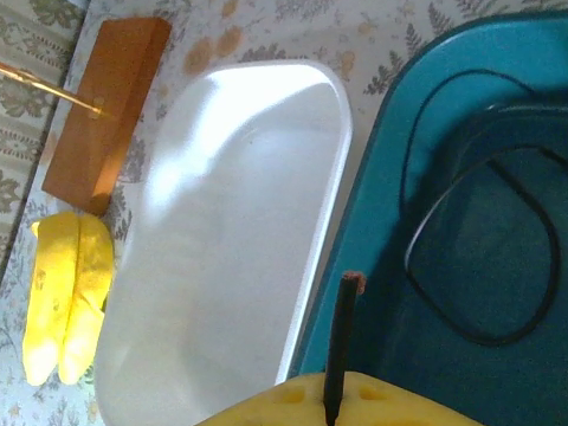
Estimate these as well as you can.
Of the spot at (8,0) and the spot at (215,314), the one with the larger depth is the spot at (8,0).
In the real scene, the spot at (215,314) and the spot at (8,0) are separated by 22 inches, point to point.
The distance from the camera to the white tray near (227,233) comes out to 14 inches.
The spot at (412,372) appears at a camera distance of 10 inches.
The spot at (284,134) and the white tray near (227,233) sit about 3 inches from each other.
The spot at (133,279) and the spot at (278,195) are 5 inches apart.
